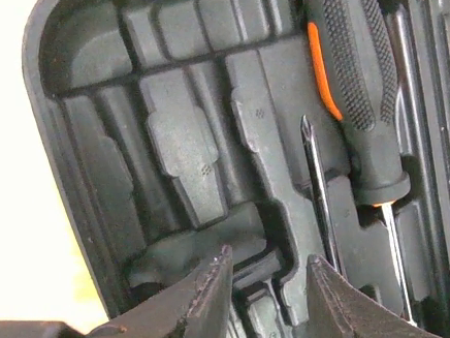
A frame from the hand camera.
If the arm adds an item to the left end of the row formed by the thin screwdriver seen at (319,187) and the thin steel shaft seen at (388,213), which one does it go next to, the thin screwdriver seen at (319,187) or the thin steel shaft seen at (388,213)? The thin screwdriver.
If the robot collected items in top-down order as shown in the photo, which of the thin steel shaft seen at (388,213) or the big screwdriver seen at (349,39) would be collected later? The thin steel shaft.
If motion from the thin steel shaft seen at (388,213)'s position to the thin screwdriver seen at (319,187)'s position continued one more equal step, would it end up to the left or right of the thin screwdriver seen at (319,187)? Left.
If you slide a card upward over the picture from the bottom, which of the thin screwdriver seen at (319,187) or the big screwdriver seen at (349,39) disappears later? The big screwdriver.
